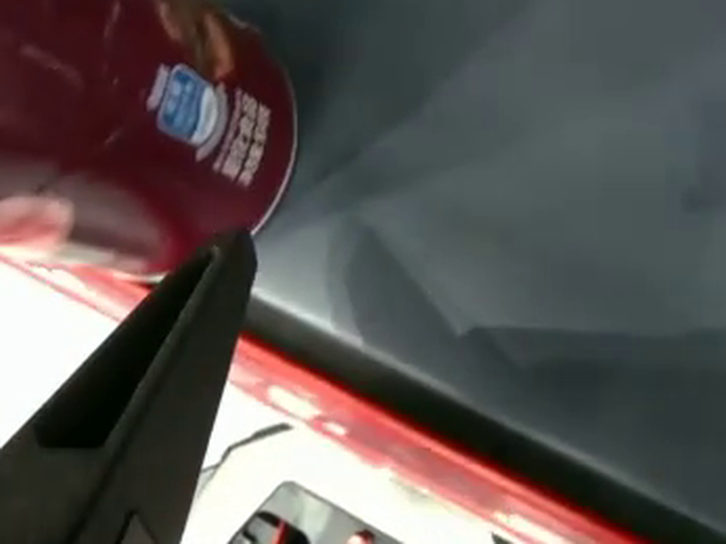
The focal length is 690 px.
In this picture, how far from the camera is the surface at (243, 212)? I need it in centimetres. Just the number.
14.8

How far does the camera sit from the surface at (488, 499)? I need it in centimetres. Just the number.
14.4

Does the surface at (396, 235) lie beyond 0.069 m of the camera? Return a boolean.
True

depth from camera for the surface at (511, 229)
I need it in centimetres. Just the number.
14.3

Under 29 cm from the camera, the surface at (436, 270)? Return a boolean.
True

